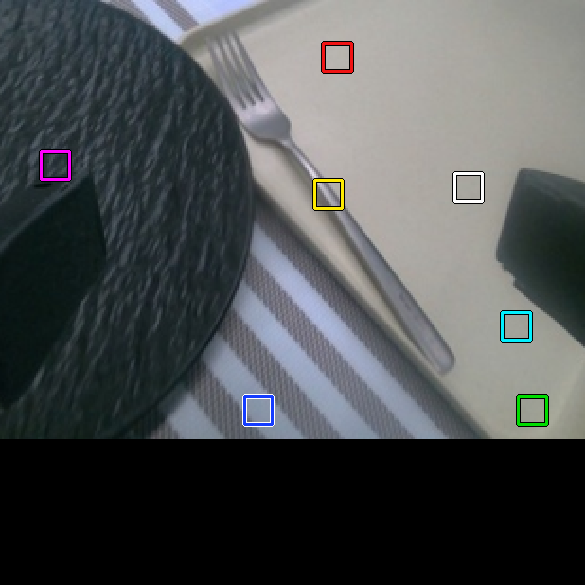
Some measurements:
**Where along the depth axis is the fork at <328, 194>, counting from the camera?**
19.6 cm

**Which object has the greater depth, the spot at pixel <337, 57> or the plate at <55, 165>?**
The spot at pixel <337, 57>

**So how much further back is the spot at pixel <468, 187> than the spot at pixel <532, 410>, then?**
4.2 cm

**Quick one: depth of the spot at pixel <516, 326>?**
20.0 cm

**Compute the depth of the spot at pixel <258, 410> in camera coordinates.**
15.4 cm

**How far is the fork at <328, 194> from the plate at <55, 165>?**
12.1 cm

